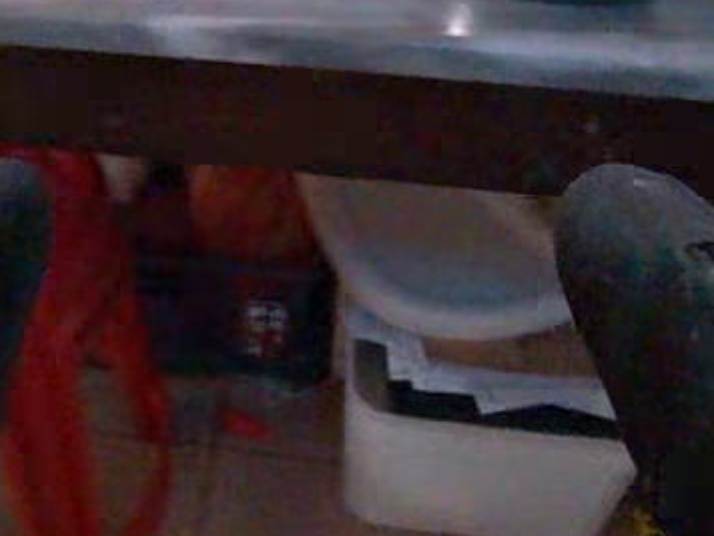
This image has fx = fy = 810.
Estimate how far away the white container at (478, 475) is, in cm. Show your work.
Physical size ~ 29.7 cm
Edge pixels: (346, 423), (603, 525)
Size in pixels = sqrt((603 - 346)**2 + (525 - 423)**2) = 277 px
Distance from the camera = focal length * physical size / size in pixels = 810 * 29.7 / 277 = 86.8 cm
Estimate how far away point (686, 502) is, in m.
0.073
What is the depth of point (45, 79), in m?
0.384
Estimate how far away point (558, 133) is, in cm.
37.2
